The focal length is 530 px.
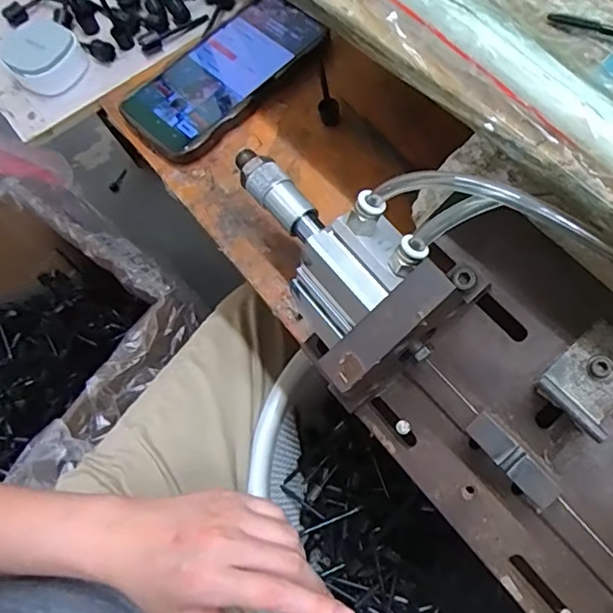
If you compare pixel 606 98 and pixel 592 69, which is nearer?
pixel 606 98

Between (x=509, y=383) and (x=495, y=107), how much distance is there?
14.4cm

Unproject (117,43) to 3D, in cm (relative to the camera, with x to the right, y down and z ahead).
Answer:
(-15.9, -22.4, 46.2)

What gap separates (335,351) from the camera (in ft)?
0.80

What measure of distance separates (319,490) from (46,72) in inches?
16.66

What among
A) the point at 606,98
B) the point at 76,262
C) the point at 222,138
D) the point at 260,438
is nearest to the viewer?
the point at 606,98

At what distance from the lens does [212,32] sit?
442 mm

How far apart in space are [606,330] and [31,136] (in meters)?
0.44

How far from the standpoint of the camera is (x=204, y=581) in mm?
313

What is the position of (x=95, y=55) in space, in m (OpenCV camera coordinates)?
(-0.173, -0.209, 0.454)

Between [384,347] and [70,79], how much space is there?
14.66 inches

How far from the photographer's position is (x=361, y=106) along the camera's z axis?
1.377 feet

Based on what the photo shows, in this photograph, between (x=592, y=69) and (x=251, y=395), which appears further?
(x=251, y=395)

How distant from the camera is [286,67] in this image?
0.41 m

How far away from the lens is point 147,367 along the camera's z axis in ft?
2.13

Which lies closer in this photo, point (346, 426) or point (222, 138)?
point (222, 138)

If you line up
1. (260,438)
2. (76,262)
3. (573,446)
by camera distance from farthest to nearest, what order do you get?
1. (76,262)
2. (260,438)
3. (573,446)

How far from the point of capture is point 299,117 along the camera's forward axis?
1.343ft

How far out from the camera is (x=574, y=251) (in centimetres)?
28.9

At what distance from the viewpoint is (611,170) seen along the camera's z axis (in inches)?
7.66

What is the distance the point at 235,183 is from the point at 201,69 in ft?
0.34

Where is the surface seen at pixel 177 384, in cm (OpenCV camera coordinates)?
(-11.9, 7.3, 52.1)

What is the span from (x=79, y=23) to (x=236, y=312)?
0.952ft
